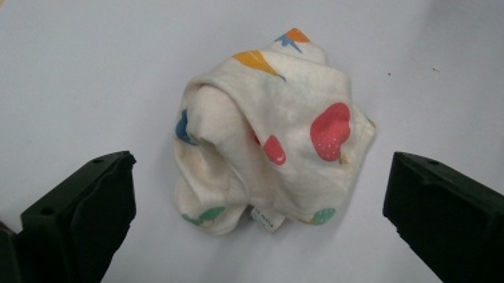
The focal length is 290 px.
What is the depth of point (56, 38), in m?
0.258
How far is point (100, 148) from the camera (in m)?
0.233
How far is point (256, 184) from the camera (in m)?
0.160
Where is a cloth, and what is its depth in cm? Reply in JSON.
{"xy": [276, 134], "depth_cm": 14.7}
